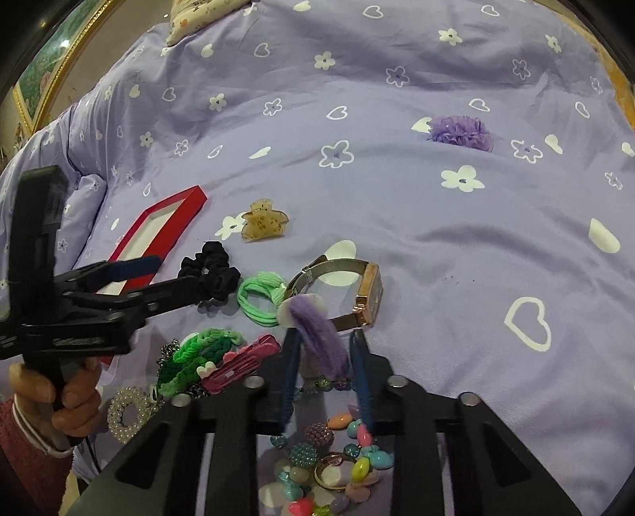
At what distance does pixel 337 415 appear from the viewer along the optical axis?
0.112 metres

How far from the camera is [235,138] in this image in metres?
0.398

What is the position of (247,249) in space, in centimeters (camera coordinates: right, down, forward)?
(-7.1, -2.2, 22.4)

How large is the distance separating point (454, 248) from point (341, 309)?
89mm

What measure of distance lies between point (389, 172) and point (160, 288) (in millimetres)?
226

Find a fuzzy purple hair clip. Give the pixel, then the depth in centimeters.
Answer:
[318,337], 11.1 centimeters

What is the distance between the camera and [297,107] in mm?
378

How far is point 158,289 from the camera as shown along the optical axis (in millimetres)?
147

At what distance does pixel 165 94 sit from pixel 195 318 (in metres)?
0.566

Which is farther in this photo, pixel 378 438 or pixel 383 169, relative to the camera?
pixel 383 169

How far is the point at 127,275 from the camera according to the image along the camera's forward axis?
6.65 inches

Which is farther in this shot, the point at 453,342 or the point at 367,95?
the point at 367,95

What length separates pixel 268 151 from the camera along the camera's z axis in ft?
1.089

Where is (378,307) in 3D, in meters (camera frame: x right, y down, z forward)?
(0.034, 0.021, 0.147)

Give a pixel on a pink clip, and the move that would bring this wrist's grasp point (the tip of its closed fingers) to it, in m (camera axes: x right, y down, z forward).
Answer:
(242, 361), offset (-0.052, 0.020, 0.014)

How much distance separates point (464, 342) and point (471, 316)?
0.017 meters

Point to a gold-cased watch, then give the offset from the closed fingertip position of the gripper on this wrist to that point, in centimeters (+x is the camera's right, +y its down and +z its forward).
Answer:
(361,295), offset (2.1, -2.4, 0.6)

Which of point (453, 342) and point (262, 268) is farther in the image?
point (262, 268)

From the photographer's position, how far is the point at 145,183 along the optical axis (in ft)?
1.587

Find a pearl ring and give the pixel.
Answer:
(127, 413)

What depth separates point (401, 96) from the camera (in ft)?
1.018
